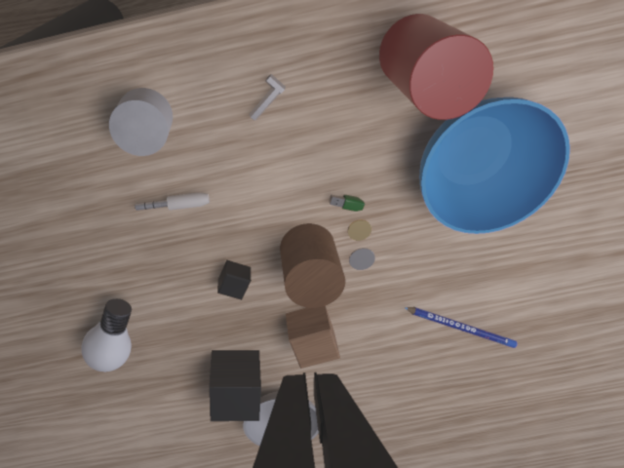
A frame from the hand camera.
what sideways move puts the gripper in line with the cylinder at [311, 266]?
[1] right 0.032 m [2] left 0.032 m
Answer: [1]
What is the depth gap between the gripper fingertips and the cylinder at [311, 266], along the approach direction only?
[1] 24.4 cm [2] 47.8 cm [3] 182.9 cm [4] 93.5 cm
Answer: [1]
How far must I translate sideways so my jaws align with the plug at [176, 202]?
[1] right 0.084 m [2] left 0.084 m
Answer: [2]
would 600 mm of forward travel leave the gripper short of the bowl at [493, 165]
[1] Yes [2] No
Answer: [2]
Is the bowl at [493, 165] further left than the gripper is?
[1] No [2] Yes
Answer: [1]
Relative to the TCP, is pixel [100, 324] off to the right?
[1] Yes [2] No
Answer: [2]
